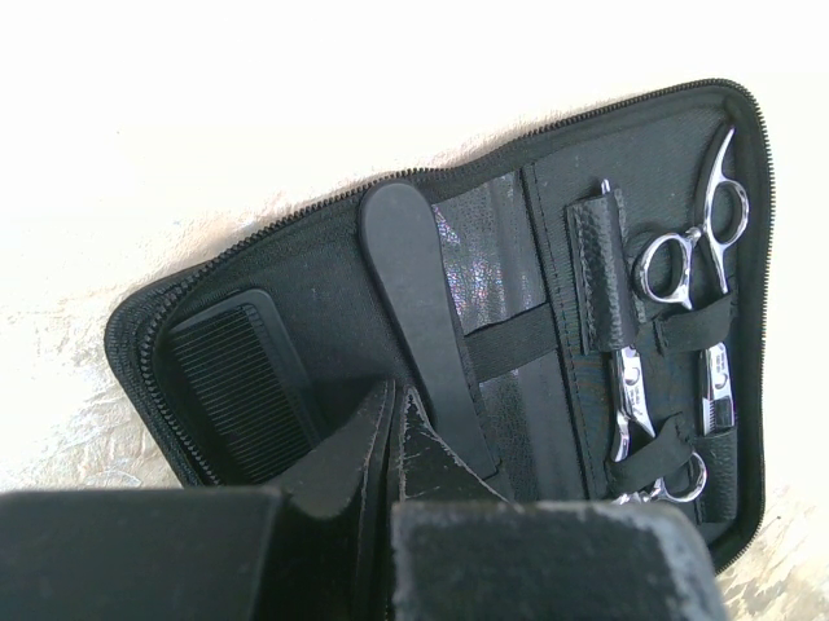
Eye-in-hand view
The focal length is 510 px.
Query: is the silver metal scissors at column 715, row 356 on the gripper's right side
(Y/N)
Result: Y
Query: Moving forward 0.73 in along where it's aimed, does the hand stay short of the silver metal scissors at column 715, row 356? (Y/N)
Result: Y
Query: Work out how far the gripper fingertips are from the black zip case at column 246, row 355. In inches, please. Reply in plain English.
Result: The distance from the fingertips to the black zip case at column 246, row 355 is 1.7 in.
